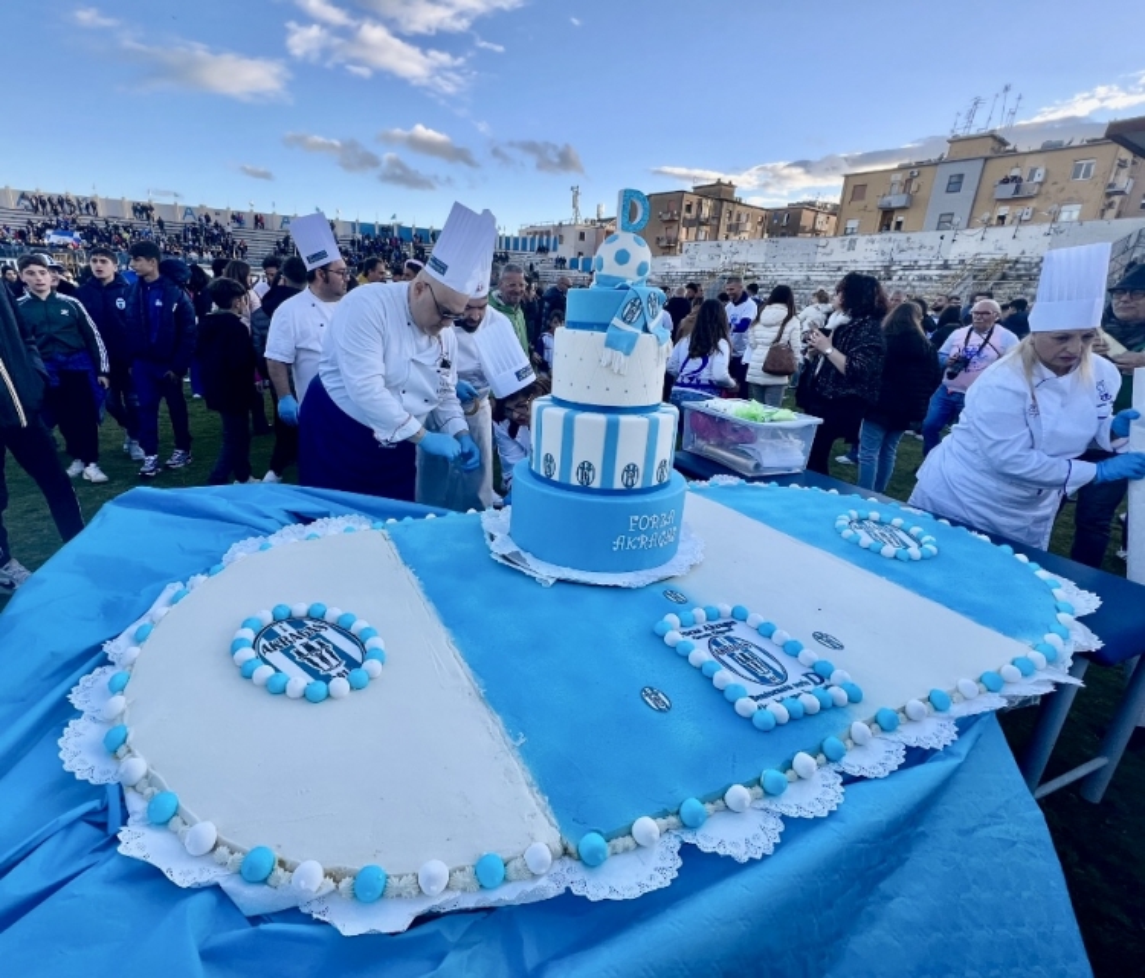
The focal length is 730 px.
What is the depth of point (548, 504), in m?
1.599
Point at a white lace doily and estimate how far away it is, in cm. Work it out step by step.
Pixel: (583, 577)
Opposite edges: (489, 548), (693, 566)
Size in the image = √((693 - 489)² + (566 - 548)²) = 205 px
Physical size ≈ 46.6 cm
Depth = focal length · physical size / size in the image = 730 · 46.6 / 205 = 165.9 cm
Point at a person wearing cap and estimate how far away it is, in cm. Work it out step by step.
Pixel: (396, 371)
Opposite edges: (341, 487), (472, 212)
Size in the image = √((472 - 341)² + (487 - 212)²) = 305 px
Physical size ≈ 89.4 cm
Depth = focal length · physical size / size in the image = 730 · 89.4 / 305 = 214.0 cm
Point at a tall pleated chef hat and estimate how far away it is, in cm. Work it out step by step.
Pixel: (464, 252)
Opposite edges: (458, 292), (470, 211)
Size in the image = √((470 - 458)² + (292 - 211)²) = 82 px
Physical size ≈ 23.0 cm
Depth = focal length · physical size / size in the image = 730 · 23.0 / 82 = 204.8 cm
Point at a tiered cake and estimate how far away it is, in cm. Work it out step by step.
Pixel: (606, 426)
Opposite edges: (591, 569), (628, 191)
Size in the image = √((628 - 591)² + (569 - 191)²) = 380 px
Physical size ≈ 81.4 cm
Depth = focal length · physical size / size in the image = 730 · 81.4 / 380 = 156.4 cm
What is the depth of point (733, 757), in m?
1.137
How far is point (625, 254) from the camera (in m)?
1.571
